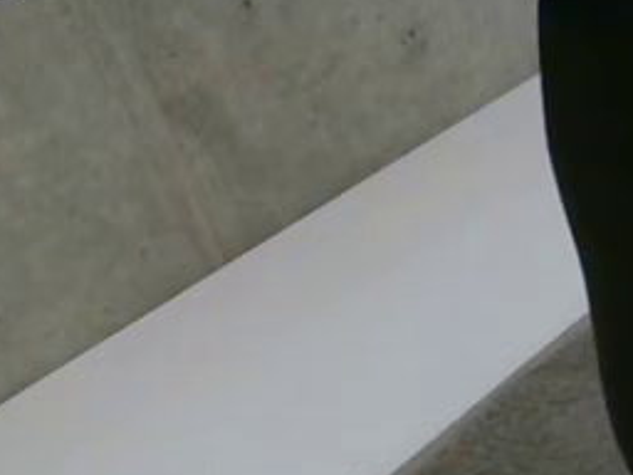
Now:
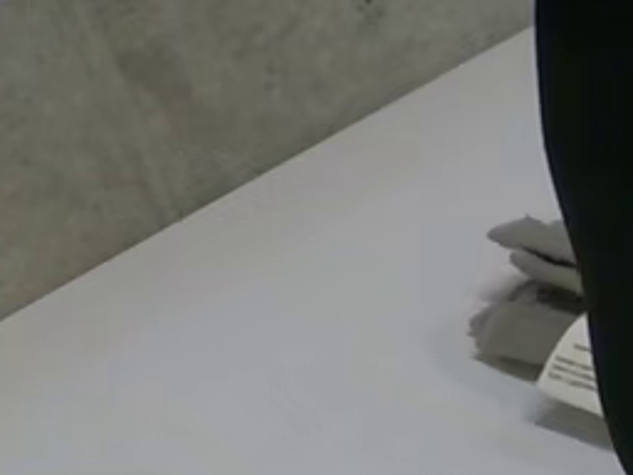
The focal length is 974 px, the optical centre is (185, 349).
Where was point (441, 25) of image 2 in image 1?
[484, 55]
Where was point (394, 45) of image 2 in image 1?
[437, 78]
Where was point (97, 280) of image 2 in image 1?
[148, 330]
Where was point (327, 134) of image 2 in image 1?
[372, 170]
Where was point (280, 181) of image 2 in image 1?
[329, 223]
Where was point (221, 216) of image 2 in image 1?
[271, 261]
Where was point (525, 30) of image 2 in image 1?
hidden
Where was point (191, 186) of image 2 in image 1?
[238, 229]
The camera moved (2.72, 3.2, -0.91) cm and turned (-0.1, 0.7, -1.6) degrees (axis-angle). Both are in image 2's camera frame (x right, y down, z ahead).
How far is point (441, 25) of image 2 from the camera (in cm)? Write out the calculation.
Match in image 1: (484, 55)
Lens distortion: small
Without the rotation = (484, 55) rotated by (0.1, -0.7, 1.6) degrees = (479, 63)
Parallax in x = 479 − 441 = 38 px
Pixels from centre = 479 − 185 = 294 px
Depth = (focal length × move right − pixels from centre × move ahead) ÷ parallax = (974 × 2.72 − 294 × (-0.91)) ÷ 38 = (2649.28 − (-267.54)) ÷ 38 = 2916.82 ÷ 38 = 76.8 cm
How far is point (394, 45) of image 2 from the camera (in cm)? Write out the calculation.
Match in image 1: (437, 78)
Lens distortion: small
Without the rotation = (437, 78) rotated by (0.1, -0.7, 1.6) degrees = (432, 84)
Parallax in y = 84 − 45 = 39 px
Pixels from centre = 84 − 349 = -265 px
Depth = (focal length × move down − pixels from centre × move ahead) ÷ parallax = (974 × 3.2 − (-265) × (-0.91)) ÷ 39 = (3116.8 − 241.15) ÷ 39 = 2875.65 ÷ 39 = 73.7 cm
